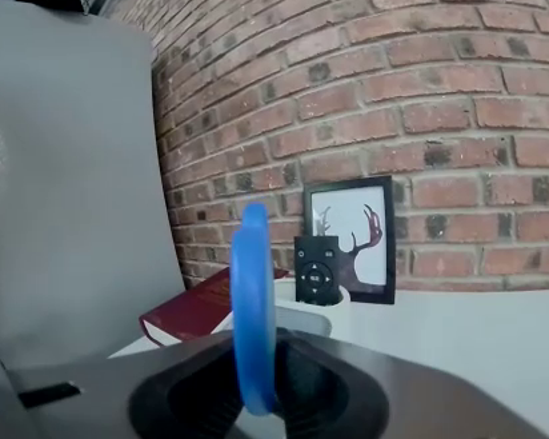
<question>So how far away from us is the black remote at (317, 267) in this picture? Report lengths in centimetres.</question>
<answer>17.4 cm</answer>
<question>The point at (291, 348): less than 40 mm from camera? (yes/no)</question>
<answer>no</answer>
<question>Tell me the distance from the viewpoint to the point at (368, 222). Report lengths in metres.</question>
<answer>0.315 m</answer>
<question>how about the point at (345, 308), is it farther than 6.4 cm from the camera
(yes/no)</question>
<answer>yes</answer>
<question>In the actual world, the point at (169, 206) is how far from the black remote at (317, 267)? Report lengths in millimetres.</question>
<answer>603 mm</answer>
